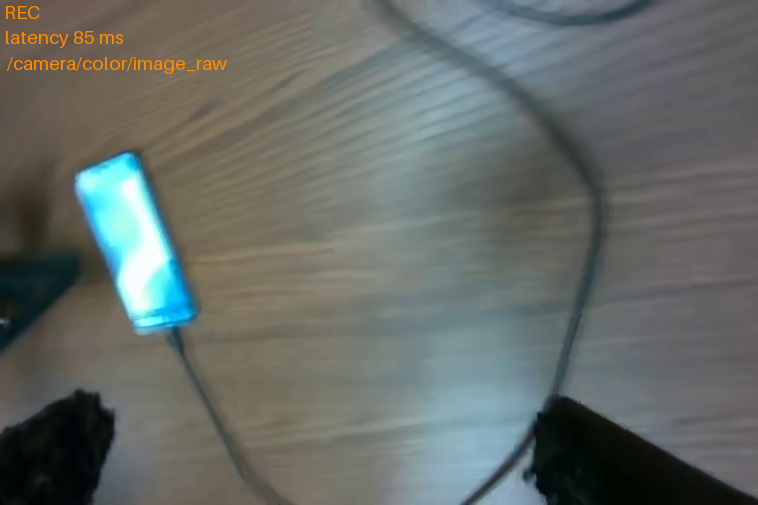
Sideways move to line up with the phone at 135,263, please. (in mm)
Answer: In the left-right direction, the phone at 135,263 is displaced from the claw by 181 mm to the left.
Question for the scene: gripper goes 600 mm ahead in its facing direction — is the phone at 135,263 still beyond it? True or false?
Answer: False.
